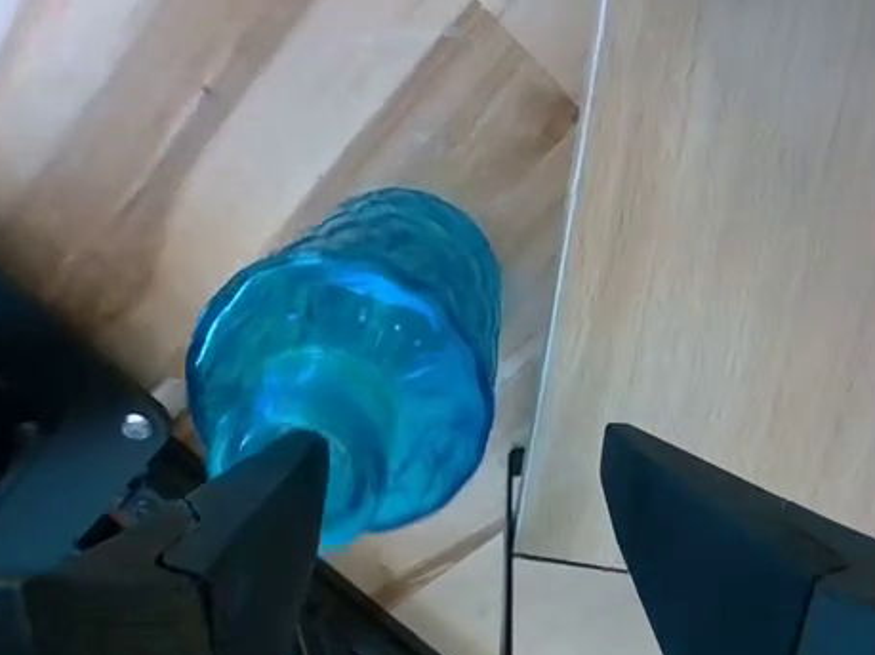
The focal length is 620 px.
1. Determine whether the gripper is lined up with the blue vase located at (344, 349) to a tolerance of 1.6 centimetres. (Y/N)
N
